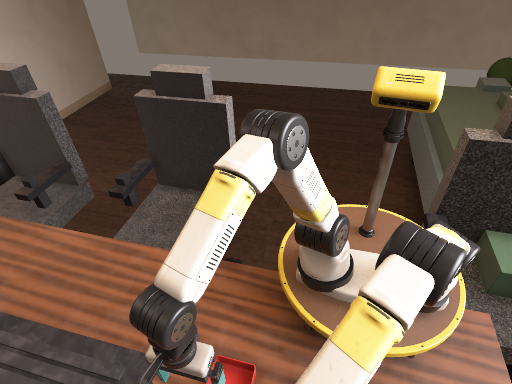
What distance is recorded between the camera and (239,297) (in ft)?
3.556

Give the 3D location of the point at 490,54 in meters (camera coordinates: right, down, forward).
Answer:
(3.506, -2.056, 4.711)

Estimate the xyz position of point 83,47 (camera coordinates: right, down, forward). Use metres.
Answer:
(-2.267, -1.899, 4.140)

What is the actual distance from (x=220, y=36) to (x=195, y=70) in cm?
469.4

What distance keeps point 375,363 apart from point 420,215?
2369mm

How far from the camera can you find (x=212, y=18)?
213.32 inches

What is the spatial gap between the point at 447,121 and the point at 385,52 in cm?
352.5

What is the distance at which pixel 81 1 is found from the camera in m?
4.009

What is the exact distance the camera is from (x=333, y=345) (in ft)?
1.334

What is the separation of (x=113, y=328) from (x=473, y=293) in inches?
53.78

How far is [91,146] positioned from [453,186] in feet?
11.213

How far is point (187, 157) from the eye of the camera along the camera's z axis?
1.695 m

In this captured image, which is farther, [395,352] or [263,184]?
[395,352]

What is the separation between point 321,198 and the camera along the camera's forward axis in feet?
2.385

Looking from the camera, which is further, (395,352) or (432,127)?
(432,127)

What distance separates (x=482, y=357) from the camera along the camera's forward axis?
2.983 feet

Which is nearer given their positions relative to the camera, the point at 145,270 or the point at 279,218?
the point at 145,270

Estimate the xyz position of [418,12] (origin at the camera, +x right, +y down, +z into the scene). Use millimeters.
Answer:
(2383, -2632, 4620)

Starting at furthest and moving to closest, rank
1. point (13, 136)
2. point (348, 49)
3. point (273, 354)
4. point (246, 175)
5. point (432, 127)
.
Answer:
1. point (348, 49)
2. point (432, 127)
3. point (13, 136)
4. point (273, 354)
5. point (246, 175)

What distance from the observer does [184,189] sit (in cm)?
186.0

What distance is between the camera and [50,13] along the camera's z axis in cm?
362.2

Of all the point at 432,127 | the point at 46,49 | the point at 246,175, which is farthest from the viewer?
the point at 46,49

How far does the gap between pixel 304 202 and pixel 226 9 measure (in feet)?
18.215
